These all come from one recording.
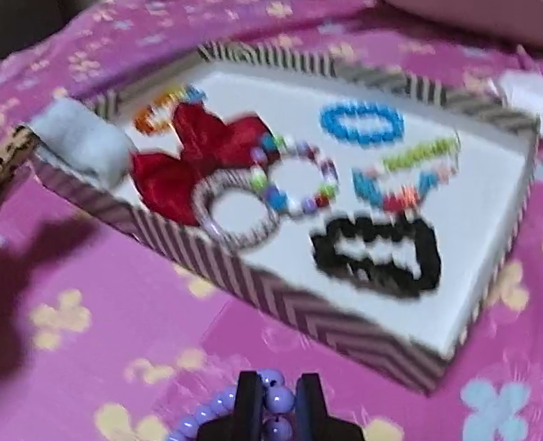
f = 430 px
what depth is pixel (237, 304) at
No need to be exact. 21 cm
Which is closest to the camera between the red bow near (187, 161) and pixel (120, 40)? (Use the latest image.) the red bow near (187, 161)
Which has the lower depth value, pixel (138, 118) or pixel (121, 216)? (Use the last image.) pixel (121, 216)
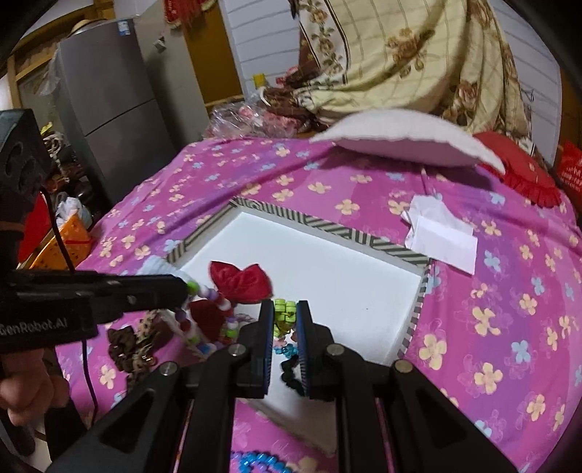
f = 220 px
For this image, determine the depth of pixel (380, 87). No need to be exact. 61 cm
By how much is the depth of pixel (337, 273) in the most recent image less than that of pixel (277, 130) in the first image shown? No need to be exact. 6 cm
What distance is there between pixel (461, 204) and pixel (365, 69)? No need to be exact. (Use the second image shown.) 67 cm
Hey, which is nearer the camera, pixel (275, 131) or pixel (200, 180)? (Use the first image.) pixel (200, 180)
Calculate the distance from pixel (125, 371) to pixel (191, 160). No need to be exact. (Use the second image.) 66 cm
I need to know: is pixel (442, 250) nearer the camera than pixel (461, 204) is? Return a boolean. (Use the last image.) true
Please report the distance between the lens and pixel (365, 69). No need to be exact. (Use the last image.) 60 cm
